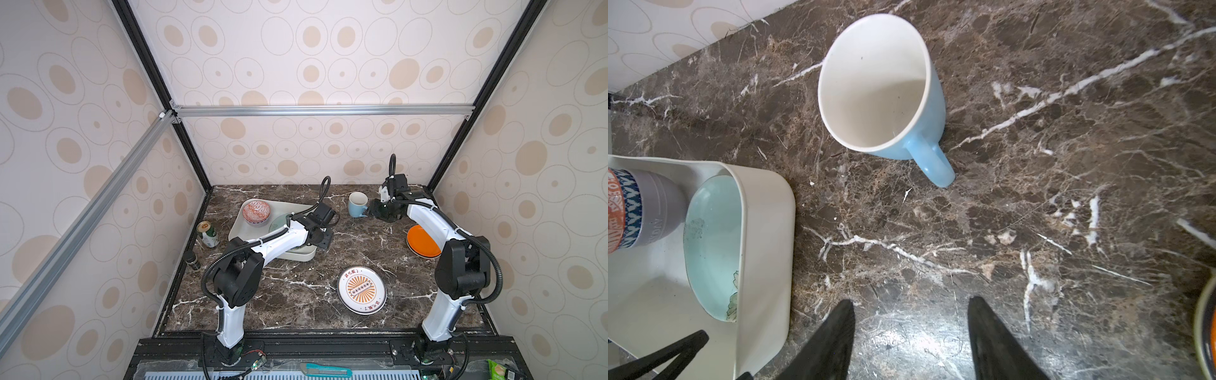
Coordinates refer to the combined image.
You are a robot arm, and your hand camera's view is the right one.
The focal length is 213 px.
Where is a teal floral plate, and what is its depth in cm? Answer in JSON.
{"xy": [713, 246], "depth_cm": 34.3}
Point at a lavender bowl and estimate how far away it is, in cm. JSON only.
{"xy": [660, 203], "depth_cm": 32.1}
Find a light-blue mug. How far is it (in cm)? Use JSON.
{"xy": [877, 85], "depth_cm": 18.9}
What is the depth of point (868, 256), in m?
0.255
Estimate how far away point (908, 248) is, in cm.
23.7
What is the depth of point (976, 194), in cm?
21.4
